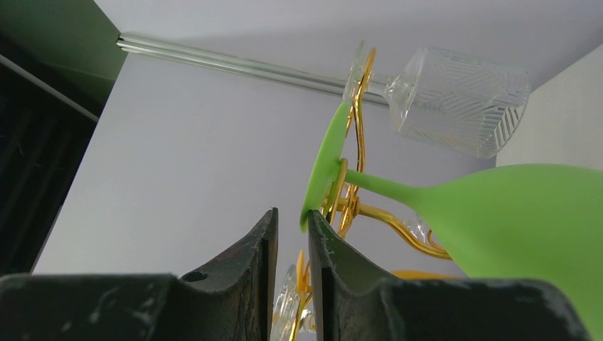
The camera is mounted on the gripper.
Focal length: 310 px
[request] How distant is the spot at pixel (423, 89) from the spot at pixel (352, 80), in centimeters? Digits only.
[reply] 4.8
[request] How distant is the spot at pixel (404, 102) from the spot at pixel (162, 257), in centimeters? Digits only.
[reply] 63.8
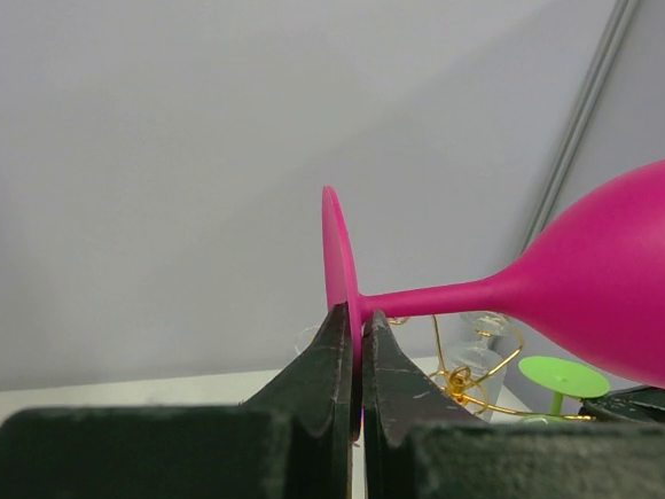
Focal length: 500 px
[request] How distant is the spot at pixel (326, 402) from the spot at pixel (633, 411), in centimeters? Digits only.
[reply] 40.1
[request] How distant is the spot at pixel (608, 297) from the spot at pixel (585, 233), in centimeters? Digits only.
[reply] 2.0
